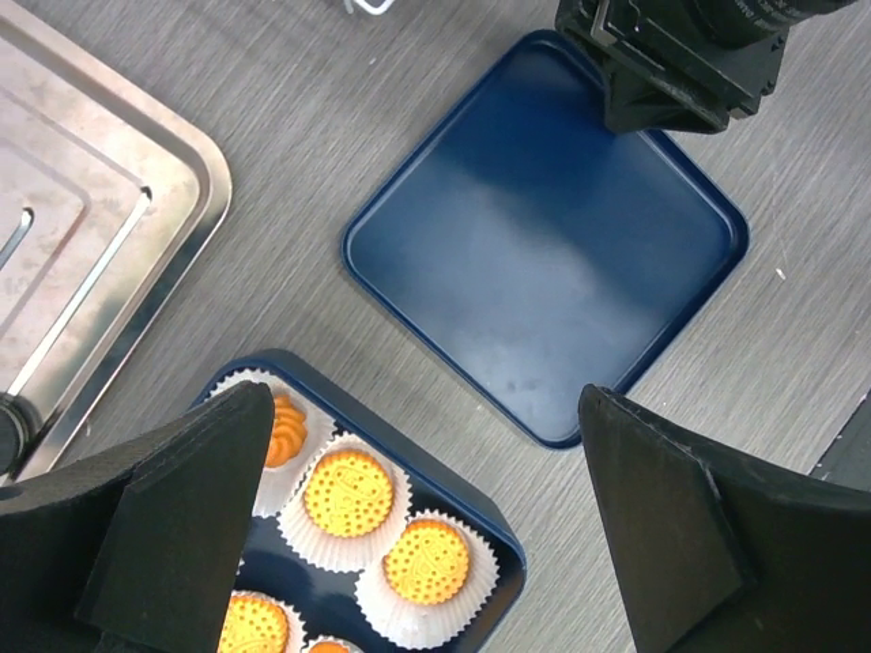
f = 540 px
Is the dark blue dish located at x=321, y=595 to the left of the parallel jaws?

Yes.

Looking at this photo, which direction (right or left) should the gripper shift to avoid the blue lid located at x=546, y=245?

Left.

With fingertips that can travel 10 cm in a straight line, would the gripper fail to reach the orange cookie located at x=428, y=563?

Yes.

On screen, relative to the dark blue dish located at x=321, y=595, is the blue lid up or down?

Up.

